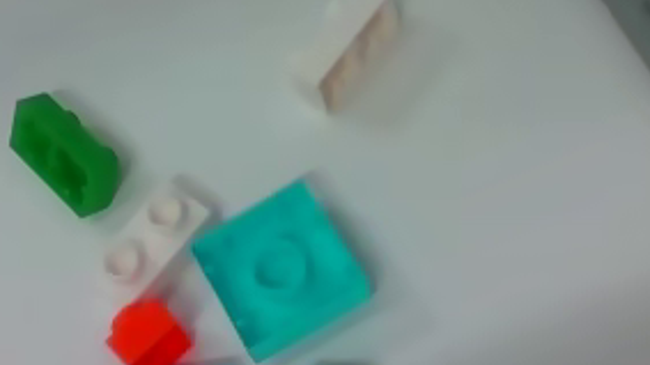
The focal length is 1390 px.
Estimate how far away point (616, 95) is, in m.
0.330
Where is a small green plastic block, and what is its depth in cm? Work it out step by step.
Position in the image: (53, 143)
Opposite edges: (17, 104), (111, 198)
Size in pixels = √((111 − 17)² + (198 − 104)²) = 133 px
Real size ≈ 3.5 cm
Depth = focal length × real size ÷ size in pixels = 1390 × 3.5 ÷ 133 = 36.6 cm
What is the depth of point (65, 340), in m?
0.337
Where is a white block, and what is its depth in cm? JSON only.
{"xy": [359, 28], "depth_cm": 34.1}
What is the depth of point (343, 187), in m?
0.337
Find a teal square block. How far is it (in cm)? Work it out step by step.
Position in the image: (283, 274)
Opposite edges: (223, 304), (340, 236)
Size in pixels = √((340 − 223)² + (304 − 236)²) = 135 px
Real size ≈ 3.1 cm
Depth = focal length × real size ÷ size in pixels = 1390 × 3.1 ÷ 135 = 31.9 cm
